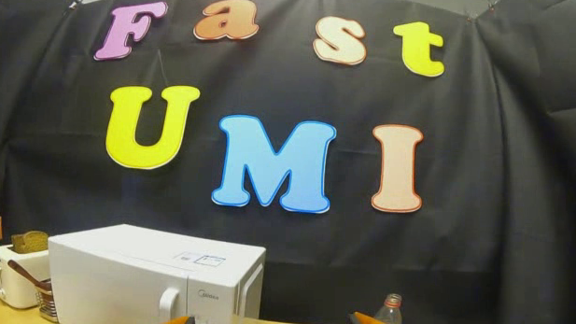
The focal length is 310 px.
Which has the larger distance to the camera, the surface at (302, 7) or the surface at (396, 212)?
Between the surface at (302, 7) and the surface at (396, 212), the more distant from the lens is the surface at (302, 7).
The surface at (42, 320) is how far from the camera in cm?
The camera sees the surface at (42, 320) at a depth of 41.0 centimetres.
Distance of the surface at (22, 177) from the lens in cm?
Along the camera's viewing axis, the surface at (22, 177) is 80.9 centimetres out.
Camera-to-surface at (247, 197) range in cm?
The photo places the surface at (247, 197) at a depth of 87.6 centimetres.
Less than 100 centimetres between the lens and the surface at (459, 160)? True or false?
True
Give an estimate of the distance between the surface at (42, 320) and the surface at (396, 212). Use cm.
In the real scene, the surface at (42, 320) and the surface at (396, 212) are separated by 101.1 centimetres, point to point.
Please report the distance between the lens and the surface at (32, 127). Use cm.
The surface at (32, 127) is at a depth of 85.7 centimetres.
